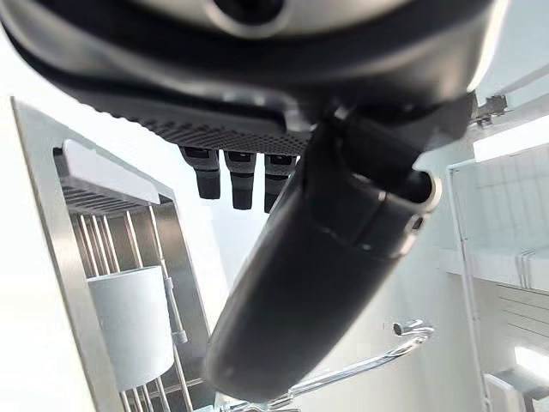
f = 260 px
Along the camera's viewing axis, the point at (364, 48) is 1.6 in out.
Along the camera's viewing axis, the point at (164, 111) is 2.2 in out.
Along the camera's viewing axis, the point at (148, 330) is 10.5 in out.
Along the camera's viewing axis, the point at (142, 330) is 10.3 in out.
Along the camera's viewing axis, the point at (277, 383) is 3.1 in out.
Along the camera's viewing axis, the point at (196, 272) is 20.3 in out.
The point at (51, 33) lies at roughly 1.6 in from the camera.
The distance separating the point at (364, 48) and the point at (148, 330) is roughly 12.2 in.
